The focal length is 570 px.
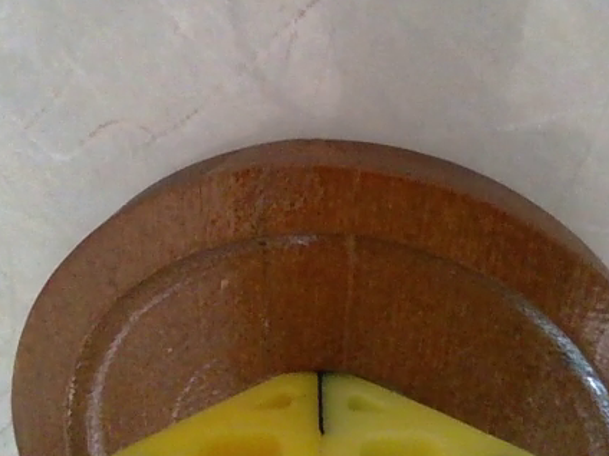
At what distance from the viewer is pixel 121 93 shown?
0.273ft

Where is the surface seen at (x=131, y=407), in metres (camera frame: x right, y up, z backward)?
(-0.028, -0.029, -0.093)

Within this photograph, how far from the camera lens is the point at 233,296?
8.2 centimetres

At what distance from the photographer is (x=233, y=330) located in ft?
0.278

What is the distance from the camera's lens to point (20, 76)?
3.34 inches

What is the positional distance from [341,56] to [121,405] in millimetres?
65

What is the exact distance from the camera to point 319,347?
0.085 metres

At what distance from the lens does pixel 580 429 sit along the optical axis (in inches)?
3.30

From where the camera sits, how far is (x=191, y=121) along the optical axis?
0.083 metres

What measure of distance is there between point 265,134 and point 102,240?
0.091 ft

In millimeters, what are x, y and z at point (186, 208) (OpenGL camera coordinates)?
(-16, 3, -76)

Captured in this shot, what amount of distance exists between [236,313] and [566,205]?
0.163ft

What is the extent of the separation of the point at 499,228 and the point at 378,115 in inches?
0.89

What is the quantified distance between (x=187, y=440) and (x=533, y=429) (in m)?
0.051

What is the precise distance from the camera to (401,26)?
73 mm

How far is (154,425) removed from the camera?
0.094m

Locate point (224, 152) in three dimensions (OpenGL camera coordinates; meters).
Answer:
(-0.012, 0.011, -0.084)
